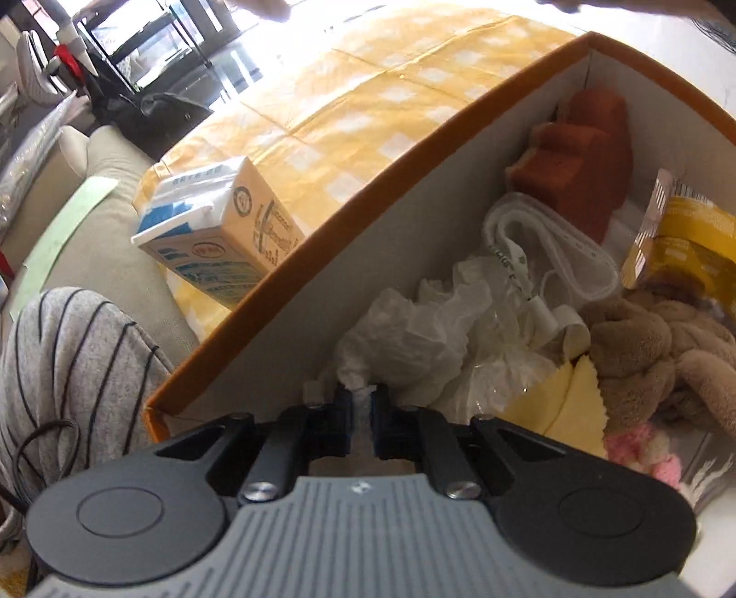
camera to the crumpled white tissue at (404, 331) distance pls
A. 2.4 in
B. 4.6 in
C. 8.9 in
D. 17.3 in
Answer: B.
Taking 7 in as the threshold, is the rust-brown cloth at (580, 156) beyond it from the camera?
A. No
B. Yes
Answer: A.
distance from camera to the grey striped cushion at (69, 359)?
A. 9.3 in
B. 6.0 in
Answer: B.
